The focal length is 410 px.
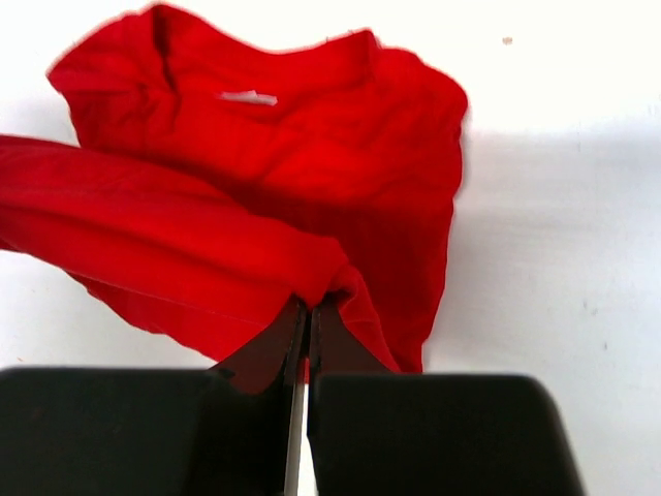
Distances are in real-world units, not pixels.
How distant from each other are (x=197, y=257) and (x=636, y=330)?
24.0 cm

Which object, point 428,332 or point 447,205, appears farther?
point 428,332

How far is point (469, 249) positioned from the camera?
9.54 inches

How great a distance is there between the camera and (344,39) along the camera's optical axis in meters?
0.224

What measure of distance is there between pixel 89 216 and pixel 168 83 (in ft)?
0.402

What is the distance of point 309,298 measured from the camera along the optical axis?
0.131 metres

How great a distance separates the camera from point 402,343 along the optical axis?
25.5cm

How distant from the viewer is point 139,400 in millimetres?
32

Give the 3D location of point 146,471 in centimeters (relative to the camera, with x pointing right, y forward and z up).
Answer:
(-1.3, 2.9, -1.6)

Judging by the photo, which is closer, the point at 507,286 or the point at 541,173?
the point at 541,173

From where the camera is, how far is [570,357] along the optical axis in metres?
0.243

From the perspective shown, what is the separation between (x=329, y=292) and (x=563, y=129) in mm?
158

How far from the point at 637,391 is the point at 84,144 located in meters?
0.402

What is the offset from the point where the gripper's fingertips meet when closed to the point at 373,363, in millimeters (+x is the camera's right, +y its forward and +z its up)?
(15, -68, -5)

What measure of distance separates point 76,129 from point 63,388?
32.3 centimetres

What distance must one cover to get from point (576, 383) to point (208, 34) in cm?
31.3

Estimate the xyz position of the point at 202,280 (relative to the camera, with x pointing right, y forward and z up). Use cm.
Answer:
(-5.3, 16.9, -1.1)

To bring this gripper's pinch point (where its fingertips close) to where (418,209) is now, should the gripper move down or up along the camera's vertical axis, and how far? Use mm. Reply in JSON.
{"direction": "up", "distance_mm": 43}

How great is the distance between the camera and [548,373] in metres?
0.251

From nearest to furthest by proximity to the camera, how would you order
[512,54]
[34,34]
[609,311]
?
[512,54]
[609,311]
[34,34]

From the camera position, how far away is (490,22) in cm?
20.2

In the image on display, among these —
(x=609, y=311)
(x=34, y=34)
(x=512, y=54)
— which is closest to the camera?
(x=512, y=54)

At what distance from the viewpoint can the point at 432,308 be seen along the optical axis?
0.251 metres

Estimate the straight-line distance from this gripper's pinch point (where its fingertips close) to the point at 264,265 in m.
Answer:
0.024

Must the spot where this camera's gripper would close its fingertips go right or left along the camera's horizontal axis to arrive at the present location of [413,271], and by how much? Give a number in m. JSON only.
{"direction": "right", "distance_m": 0.057}

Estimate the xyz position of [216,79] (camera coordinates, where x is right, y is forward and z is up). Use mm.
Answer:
(-72, 254, 111)

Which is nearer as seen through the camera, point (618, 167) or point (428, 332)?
point (618, 167)
